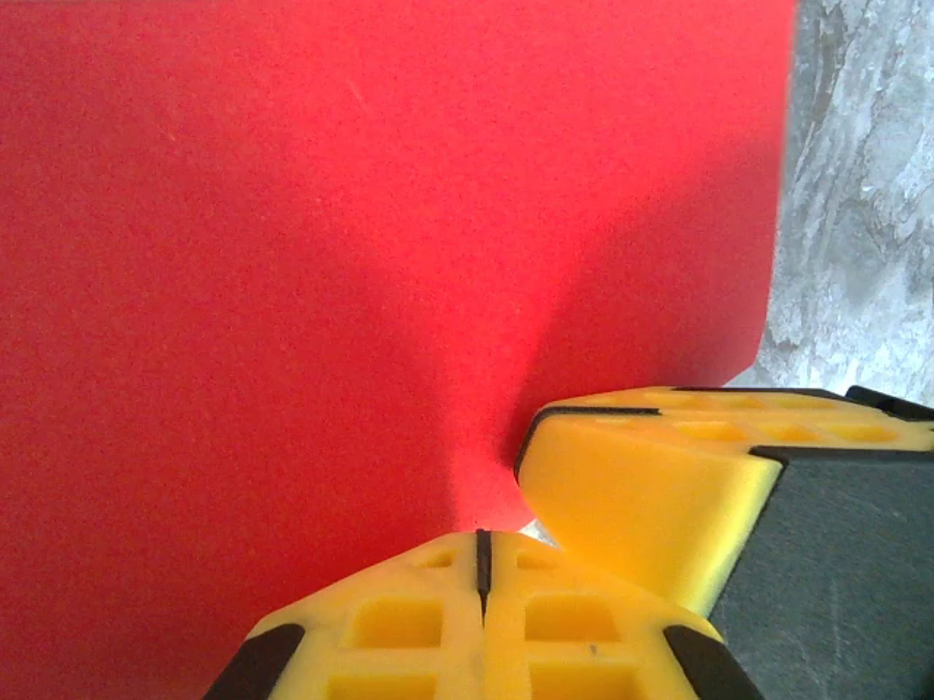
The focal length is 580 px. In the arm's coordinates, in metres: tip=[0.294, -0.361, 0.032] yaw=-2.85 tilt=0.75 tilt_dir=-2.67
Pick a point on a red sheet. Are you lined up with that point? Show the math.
Red sheet: pixel (365, 263)
Spot straight below the gripper: (432, 529)
Offset right in the picture ≈ -0.010 m
Offset up in the picture ≈ 0.049 m
Picture right, in the arm's axes = (cos(yaw), sin(yaw)) = (cos(-2.85), sin(-2.85)) = (-0.958, -0.287)
Picture up, in the arm's axes = (-sin(yaw), cos(yaw)) = (0.287, -0.958)
Move = offset right × picture right + offset up × picture up = -0.010 × (-0.958, -0.287) + 0.049 × (0.287, -0.958) = (0.024, -0.044) m
Target = tip + move = (0.294, -0.361) + (0.024, -0.044) = (0.318, -0.405) m
Distance to move = √(0.024² + (-0.044)²) = 0.050 m
Lined up (within 0.02 m)? 0.050 ≥ 0.02, so no
